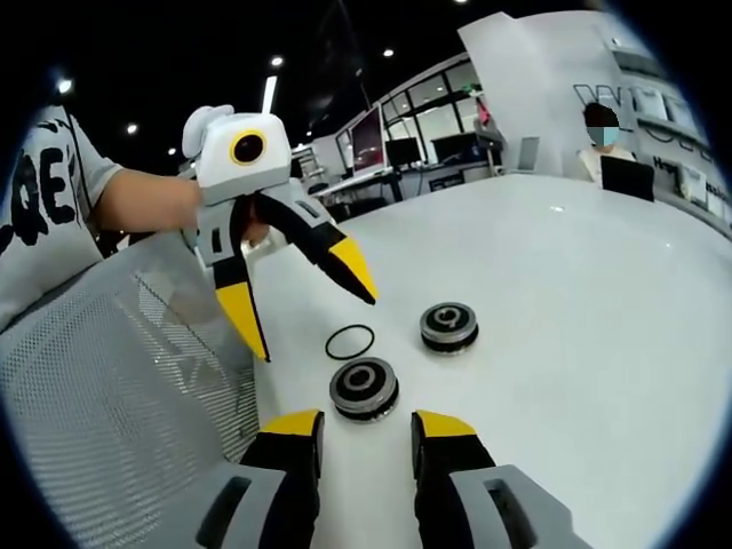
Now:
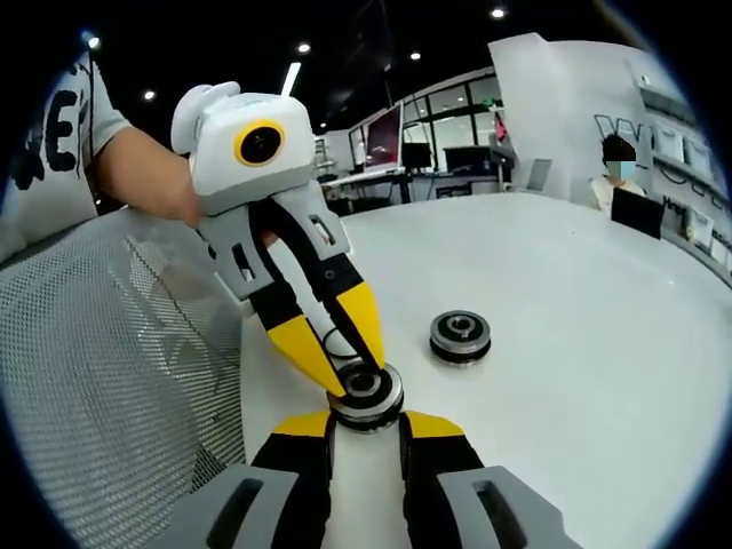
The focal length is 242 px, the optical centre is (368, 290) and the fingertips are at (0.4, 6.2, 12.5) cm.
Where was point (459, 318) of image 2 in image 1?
[445, 310]
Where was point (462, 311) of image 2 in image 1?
[449, 303]
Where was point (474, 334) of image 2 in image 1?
[460, 323]
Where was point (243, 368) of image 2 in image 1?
[256, 381]
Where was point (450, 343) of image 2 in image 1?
[437, 334]
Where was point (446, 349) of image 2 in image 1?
[435, 340]
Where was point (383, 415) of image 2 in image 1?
[381, 406]
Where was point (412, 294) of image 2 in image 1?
[407, 290]
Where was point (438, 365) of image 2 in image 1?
[430, 356]
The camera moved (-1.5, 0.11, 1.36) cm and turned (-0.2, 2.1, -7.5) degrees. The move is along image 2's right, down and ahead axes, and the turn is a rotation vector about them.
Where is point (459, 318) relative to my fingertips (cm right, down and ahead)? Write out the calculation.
In image 1: (445, 310)
Lens distortion: small
With the camera's turn undone = (445, 310) rotated by (0.2, -2.1, 7.5) degrees = (432, 318)
Shift in x = 432 - 459 = -27 px
Pixels from centre = 432 - 368 = 64 px
Depth = (focal length * move right - pixels from centre * move ahead) / shift = (242 * (-1.5) - 64 * 1.36) / (-27) = (-363 - 87.04) / (-27) = -450.04 / (-27) = 16.7 cm
Right of the camera ≈ 6.6 cm
Down from the camera ≈ 2.0 cm
From the fingertips = (right, down, depth) - fingertips = (6.6, 2.0, 16.7) - (0.4, 6.2, 12.5) = (6.2, -4.2, 4.2) cm
Would the fingertips close on that exact spot? no
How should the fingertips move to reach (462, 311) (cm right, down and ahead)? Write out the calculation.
In image 1: (449, 303)
Lens distortion: too large to triangulate
Estimated depth ≈ 16.8 cm
Right of the camera ≈ 6.9 cm
Down from the camera ≈ 1.5 cm
From the fingertips = (right, down, depth) - fingertips = (6.9, 1.5, 16.8) - (0.4, 6.2, 12.5) = (6.5, -4.7, 4.3) cm
Would the fingertips close on that exact spot? no
